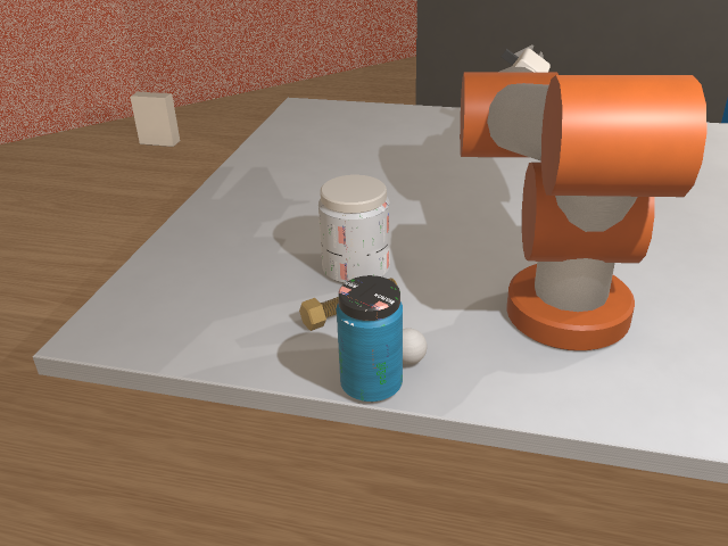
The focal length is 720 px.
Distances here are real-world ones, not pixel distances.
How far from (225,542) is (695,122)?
1.18 m

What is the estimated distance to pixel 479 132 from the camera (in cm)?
89.9

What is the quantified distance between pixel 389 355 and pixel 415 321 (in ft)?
0.51

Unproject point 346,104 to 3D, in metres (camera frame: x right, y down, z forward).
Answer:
(-0.037, -0.352, 1.506)

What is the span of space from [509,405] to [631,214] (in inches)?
9.07

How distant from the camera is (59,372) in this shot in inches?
32.59

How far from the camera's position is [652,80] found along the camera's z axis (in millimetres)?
626

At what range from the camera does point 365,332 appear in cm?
69.0

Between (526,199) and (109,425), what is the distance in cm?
125.7

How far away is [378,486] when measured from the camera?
1525 mm

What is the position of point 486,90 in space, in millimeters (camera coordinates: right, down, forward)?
(151, -226, 894)

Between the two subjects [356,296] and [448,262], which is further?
[448,262]

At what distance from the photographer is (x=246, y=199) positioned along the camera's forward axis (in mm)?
1144

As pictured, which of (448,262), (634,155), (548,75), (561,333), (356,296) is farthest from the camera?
(448,262)

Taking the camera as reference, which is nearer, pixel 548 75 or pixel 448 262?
pixel 548 75

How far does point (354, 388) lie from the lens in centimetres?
73.4

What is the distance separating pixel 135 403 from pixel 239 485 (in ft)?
1.28

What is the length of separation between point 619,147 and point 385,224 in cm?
35.1

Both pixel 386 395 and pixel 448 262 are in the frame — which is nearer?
pixel 386 395

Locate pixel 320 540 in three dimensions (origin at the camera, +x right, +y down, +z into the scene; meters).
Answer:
(-0.086, 0.524, 1.414)

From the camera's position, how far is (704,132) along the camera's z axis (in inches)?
23.62

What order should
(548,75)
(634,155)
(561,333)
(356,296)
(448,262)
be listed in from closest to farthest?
(634,155) < (356,296) < (561,333) < (548,75) < (448,262)

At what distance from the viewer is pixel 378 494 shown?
1.51 meters
